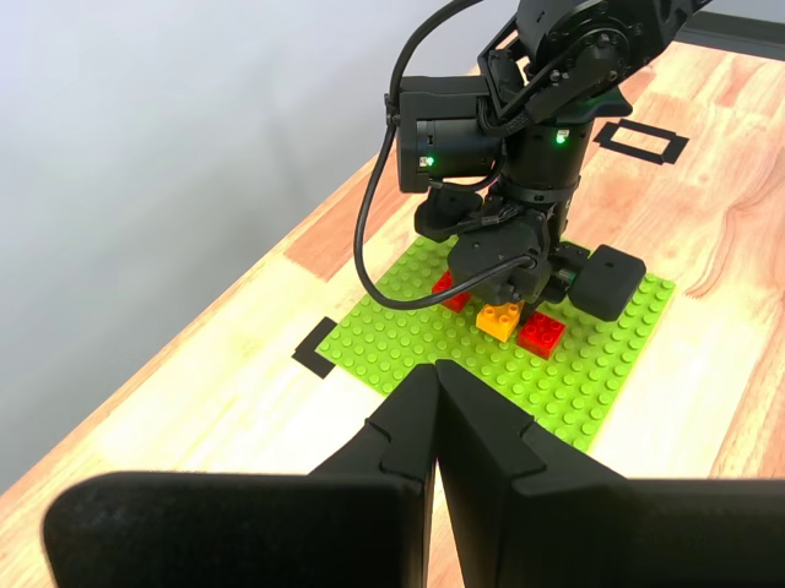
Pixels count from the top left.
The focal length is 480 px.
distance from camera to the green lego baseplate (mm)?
About 416mm
